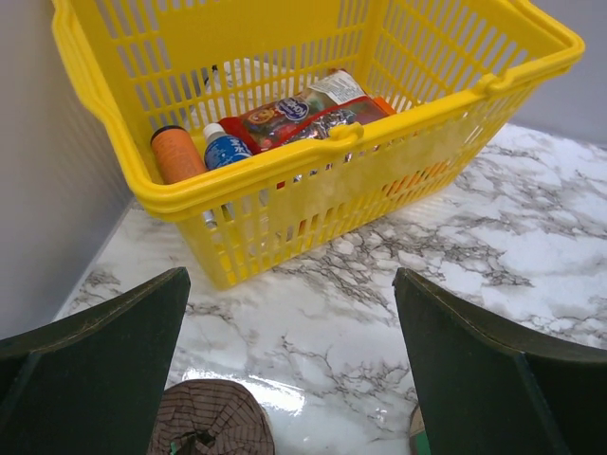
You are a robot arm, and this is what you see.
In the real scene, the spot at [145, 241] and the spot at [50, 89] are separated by 0.194 m, point to point.
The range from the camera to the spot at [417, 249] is 0.505 m.
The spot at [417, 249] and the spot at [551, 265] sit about 0.191 m from each other.
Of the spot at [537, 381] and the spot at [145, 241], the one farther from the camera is the spot at [145, 241].
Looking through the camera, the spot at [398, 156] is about 0.365 m away.
